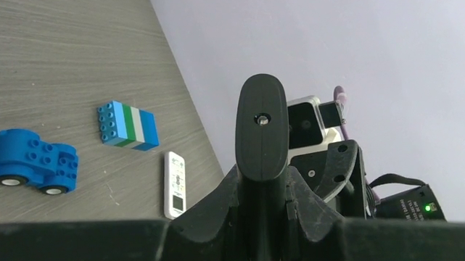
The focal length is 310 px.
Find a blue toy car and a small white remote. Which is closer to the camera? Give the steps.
Blue toy car: pixel (32, 162), depth ≈ 33.9 cm
Small white remote: pixel (175, 202), depth ≈ 57.4 cm
Compare the depths: 33.9 < 57.4
Closer to the camera: blue toy car
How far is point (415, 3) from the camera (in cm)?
71.4
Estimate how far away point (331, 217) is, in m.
0.081
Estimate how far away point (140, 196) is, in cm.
52.7
